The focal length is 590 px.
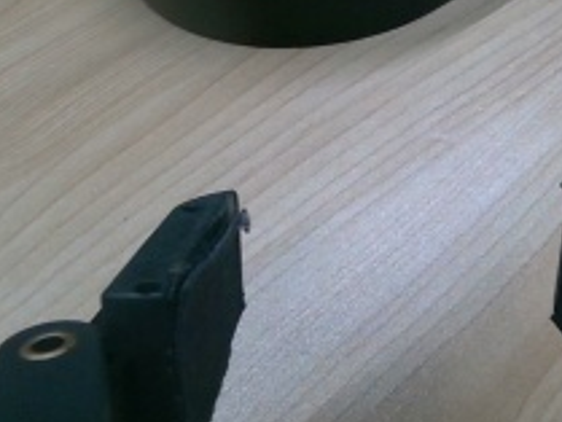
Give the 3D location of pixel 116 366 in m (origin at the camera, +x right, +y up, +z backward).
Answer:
(-0.020, -0.019, -0.074)

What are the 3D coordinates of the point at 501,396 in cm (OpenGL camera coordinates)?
(4.9, -4.1, -12.4)

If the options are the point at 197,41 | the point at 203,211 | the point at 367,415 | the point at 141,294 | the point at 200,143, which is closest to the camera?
the point at 141,294

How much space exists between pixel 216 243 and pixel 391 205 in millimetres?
79

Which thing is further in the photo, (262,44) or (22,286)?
(262,44)

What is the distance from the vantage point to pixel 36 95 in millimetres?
203

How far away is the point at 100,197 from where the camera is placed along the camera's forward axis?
0.572 ft

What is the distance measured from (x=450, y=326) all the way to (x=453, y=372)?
0.011 meters

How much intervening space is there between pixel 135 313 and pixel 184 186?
0.102 metres

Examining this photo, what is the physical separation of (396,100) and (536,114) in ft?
0.138

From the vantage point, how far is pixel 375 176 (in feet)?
0.534

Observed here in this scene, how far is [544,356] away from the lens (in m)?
0.127

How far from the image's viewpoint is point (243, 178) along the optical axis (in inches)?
6.69

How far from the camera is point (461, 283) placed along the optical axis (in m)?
0.141

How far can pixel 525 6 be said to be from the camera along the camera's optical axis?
0.192m

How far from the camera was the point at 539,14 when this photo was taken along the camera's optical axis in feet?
0.619

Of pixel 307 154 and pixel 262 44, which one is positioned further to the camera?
pixel 262 44

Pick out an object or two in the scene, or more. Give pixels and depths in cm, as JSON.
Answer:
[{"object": "tray", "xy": [313, 1], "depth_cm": 18.3}]
